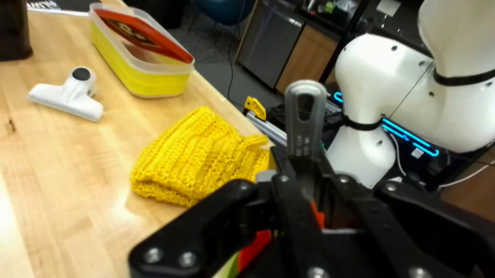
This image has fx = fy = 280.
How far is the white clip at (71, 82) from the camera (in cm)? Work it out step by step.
Physical size ≈ 6.7 cm
Edges: (63, 111), (77, 66)
Size in pixels = √((77 - 63)² + (111 - 66)²) = 47 px
Distance from the camera = focal length × physical size / size in pixels = 280 × 6.7 / 47 = 39.9 cm
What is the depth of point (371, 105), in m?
0.454
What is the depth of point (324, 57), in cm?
261.5
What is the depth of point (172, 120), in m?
0.455
